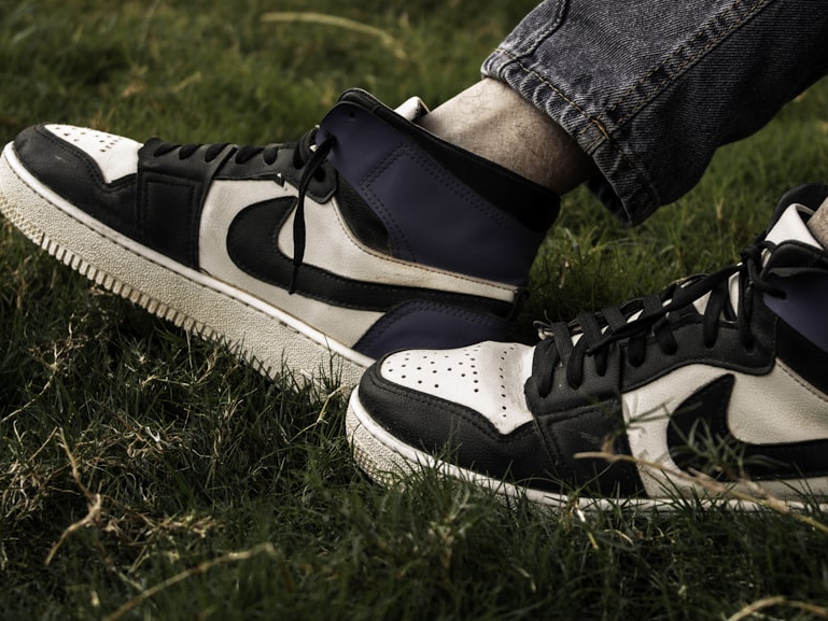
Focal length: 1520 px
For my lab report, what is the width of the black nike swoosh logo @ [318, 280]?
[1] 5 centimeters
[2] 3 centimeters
1
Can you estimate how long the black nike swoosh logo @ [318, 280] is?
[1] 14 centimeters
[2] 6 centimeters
1
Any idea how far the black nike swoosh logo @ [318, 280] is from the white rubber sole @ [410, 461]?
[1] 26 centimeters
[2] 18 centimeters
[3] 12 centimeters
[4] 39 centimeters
3
